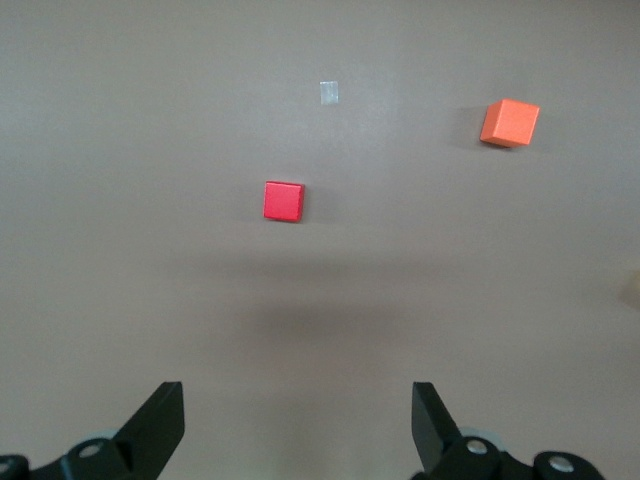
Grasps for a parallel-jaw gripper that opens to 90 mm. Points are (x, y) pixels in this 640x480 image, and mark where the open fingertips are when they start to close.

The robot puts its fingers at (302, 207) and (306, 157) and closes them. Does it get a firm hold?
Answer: No

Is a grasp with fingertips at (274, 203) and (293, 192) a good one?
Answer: No

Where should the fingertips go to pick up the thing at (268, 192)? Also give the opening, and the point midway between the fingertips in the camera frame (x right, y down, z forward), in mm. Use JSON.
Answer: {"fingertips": [[260, 197], [308, 203]], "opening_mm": 69, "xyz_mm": [-54, -62, 549]}

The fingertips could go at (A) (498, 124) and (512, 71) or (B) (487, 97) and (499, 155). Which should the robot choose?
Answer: B

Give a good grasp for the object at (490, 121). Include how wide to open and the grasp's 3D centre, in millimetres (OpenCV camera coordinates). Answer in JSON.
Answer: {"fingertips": [[498, 157], [514, 92]], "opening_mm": 86, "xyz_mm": [249, -161, 523]}

